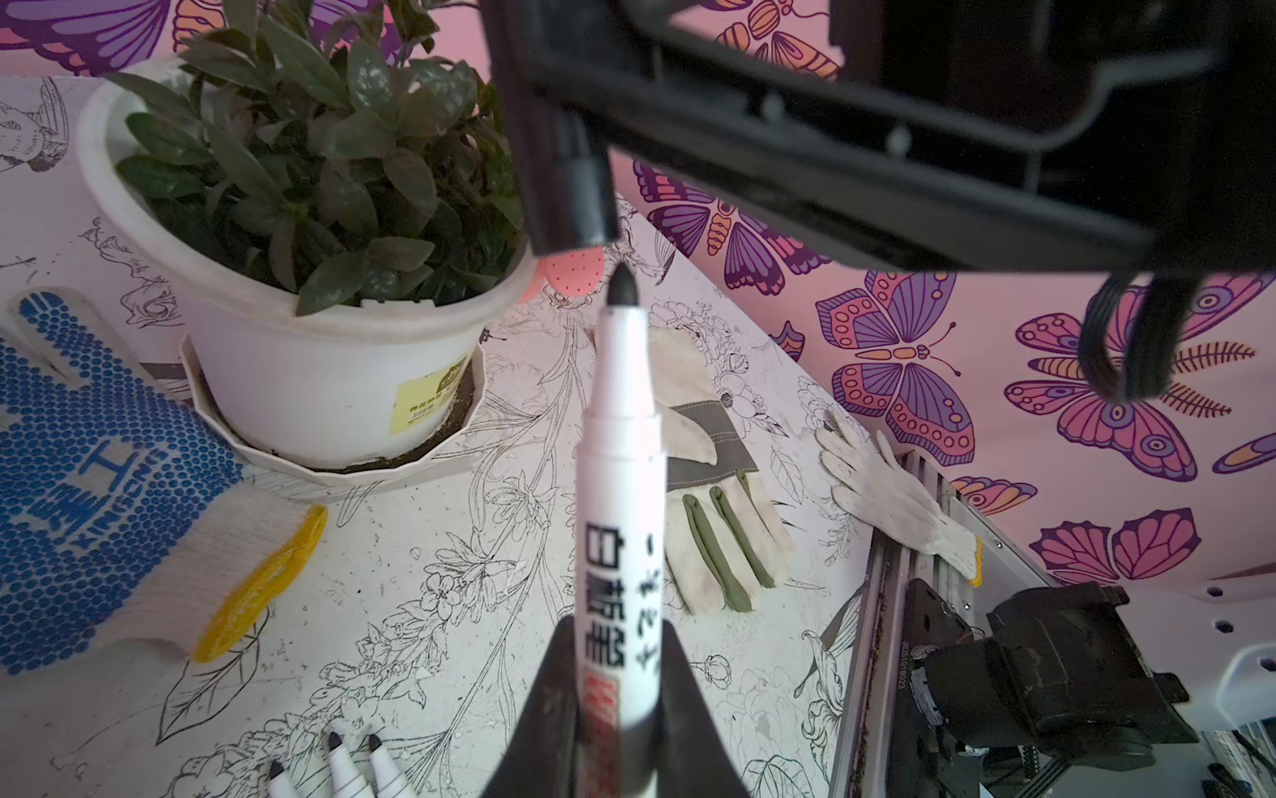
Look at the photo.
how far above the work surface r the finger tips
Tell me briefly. I'd estimate 183mm.
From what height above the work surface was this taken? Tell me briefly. The camera is at 277mm.
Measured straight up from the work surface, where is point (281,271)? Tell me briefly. It's 147mm up.
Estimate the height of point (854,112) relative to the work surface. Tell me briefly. Its height is 271mm.
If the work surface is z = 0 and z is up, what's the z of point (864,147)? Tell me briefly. Its height is 269mm.
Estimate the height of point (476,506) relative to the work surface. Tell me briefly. Its height is 0mm.
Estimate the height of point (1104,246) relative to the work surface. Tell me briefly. Its height is 276mm.
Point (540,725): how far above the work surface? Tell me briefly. Its height is 208mm.
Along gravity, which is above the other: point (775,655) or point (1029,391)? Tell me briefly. It's point (1029,391).
